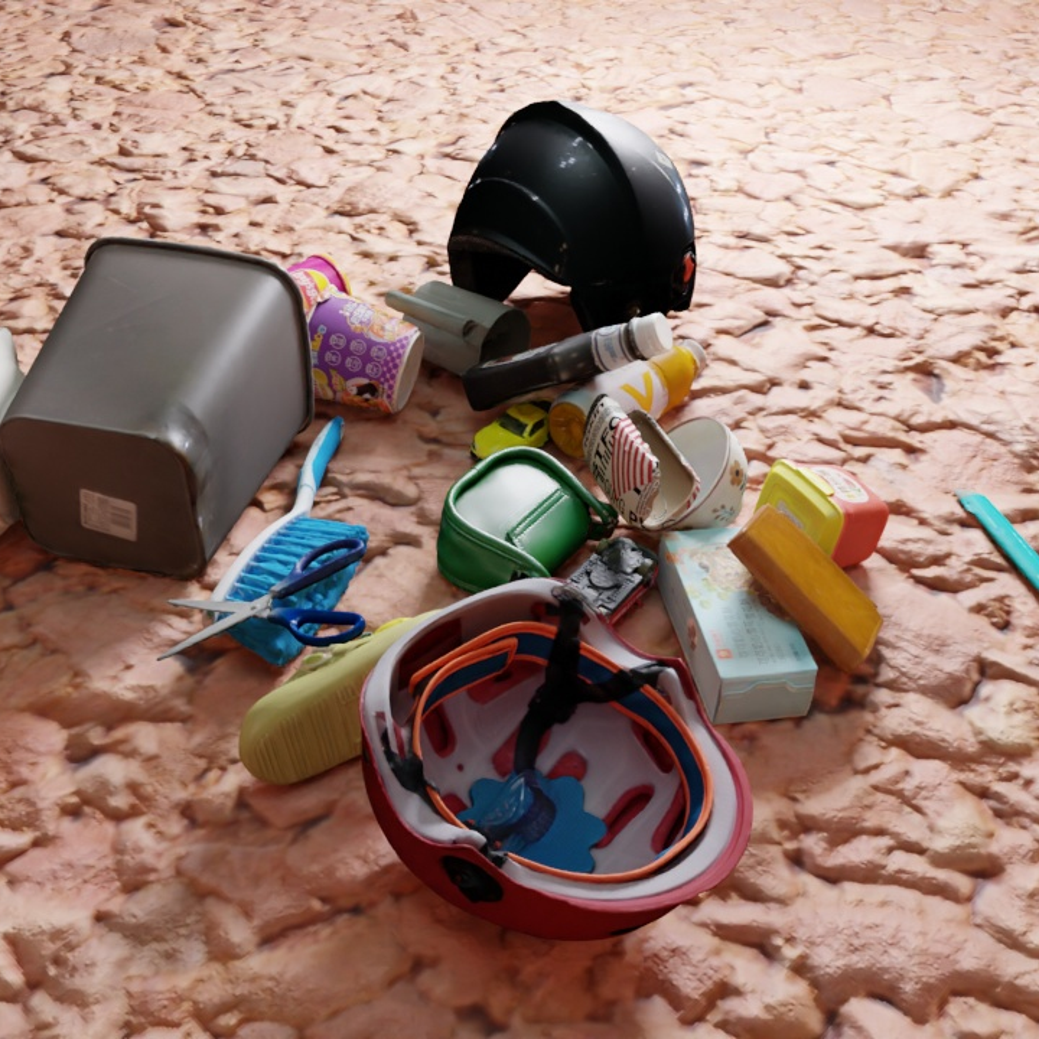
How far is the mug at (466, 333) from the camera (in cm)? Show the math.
Endpoints: (385, 298), (529, 347)
True size ~ 14.8 cm
Size in pixels = sqrt((529 - 385)**2 + (347 - 298)**2) = 152 px
Focal length ~ 1320 px
Depth = focal length * true size / size in pixels = 1320 * 14.8 / 152 = 128.5 cm
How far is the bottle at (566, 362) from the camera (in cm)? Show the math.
Endpoints: (465, 393), (670, 330)
True size ~ 19.4 cm
Size in pixels = sqrt((670 - 465)**2 + (393 - 330)**2) = 214 px
Depth = focal length * true size / size in pixels = 1320 * 19.4 / 214 = 119.7 cm
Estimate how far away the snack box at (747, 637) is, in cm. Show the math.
Endpoints: (693, 530), (772, 720)
True size ~ 15.8 cm
Size in pixels = sqrt((772 - 693)**2 + (720 - 530)**2) = 206 px
Depth = focal length * true size / size in pixels = 1320 * 15.8 / 206 = 101.2 cm
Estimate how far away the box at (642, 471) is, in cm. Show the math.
Endpoints: (591, 406), (679, 519)
True size ~ 12.0 cm
Size in pixels = sqrt((679 - 591)**2 + (519 - 406)**2) = 143 px
Depth = focal length * true size / size in pixels = 1320 * 12.0 / 143 = 110.8 cm
